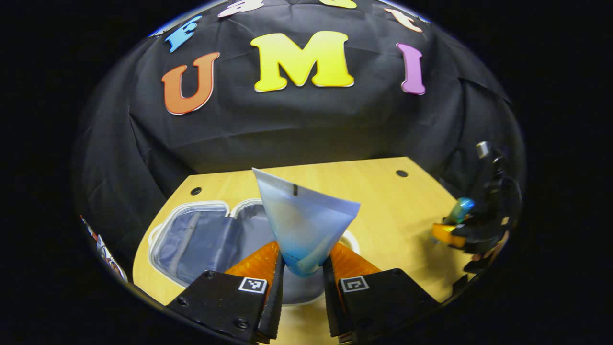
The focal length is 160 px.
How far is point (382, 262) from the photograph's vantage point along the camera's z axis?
0.244 metres

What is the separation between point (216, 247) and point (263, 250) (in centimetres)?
21.3

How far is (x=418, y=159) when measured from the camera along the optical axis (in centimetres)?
59.0

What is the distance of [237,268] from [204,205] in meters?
0.328

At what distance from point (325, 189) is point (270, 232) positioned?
22.9 cm

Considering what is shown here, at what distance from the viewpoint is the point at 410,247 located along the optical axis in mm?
257

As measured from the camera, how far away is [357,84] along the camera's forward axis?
1.340 feet

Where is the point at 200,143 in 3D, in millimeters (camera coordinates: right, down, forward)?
(-414, -140, 484)

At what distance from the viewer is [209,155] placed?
0.521 meters

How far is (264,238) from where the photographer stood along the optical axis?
1.009 ft

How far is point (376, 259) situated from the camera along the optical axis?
9.98 inches

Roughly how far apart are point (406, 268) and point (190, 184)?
2.735 ft

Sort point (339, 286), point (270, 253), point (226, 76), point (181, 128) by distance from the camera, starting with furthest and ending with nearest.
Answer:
1. point (181, 128)
2. point (226, 76)
3. point (270, 253)
4. point (339, 286)

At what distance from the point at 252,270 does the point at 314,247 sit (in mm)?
48

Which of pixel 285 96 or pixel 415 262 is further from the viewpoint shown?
pixel 285 96

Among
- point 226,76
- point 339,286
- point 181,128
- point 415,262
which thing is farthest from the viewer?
point 181,128

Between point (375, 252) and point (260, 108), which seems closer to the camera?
point (375, 252)

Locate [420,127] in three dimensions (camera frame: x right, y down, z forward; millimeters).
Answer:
(502, -231, 495)

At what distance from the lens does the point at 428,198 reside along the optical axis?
38.1 cm

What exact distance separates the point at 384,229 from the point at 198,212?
0.484 meters

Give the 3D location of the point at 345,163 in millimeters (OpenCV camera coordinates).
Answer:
(159, -48, 596)

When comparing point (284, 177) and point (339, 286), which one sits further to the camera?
point (284, 177)

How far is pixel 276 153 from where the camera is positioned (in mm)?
553
